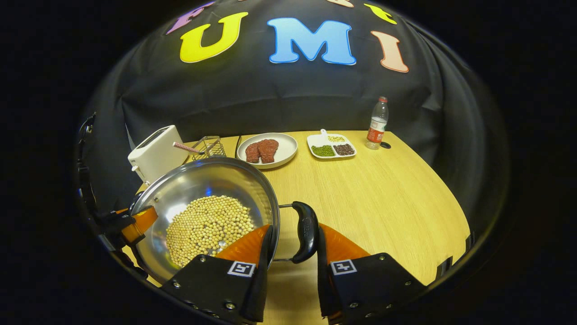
In terms of depth, which comes first from the camera: the wooden table seen at (383, 189) or the point at (192, 206)? Reply in plain English.
Answer: It looks like the point at (192, 206) is nearer.
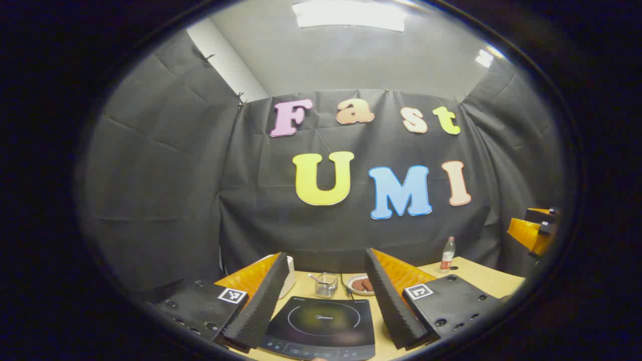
In terms of depth, which comes first from the camera: the point at (290, 294) or the point at (312, 237)? Reply in plain English.
Answer: It looks like the point at (290, 294) is nearer.
